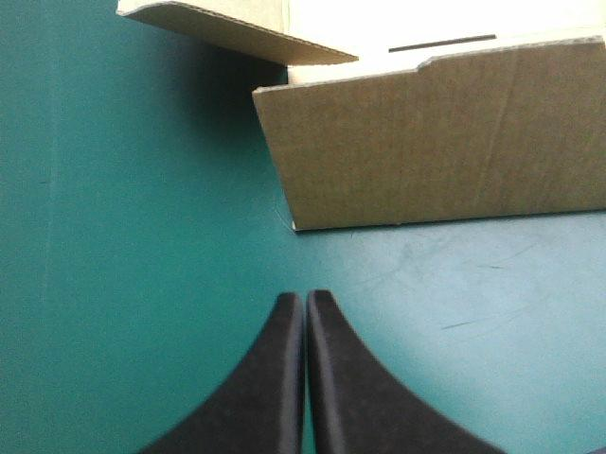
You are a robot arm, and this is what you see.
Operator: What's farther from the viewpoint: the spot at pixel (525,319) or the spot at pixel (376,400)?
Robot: The spot at pixel (525,319)
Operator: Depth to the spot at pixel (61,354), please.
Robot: 10.0in
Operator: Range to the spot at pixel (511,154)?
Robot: 7.5in
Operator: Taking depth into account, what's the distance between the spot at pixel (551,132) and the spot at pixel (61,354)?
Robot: 10.2in
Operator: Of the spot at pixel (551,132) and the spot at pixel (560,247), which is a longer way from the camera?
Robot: The spot at pixel (560,247)
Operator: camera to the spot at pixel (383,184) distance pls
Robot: 8.2in
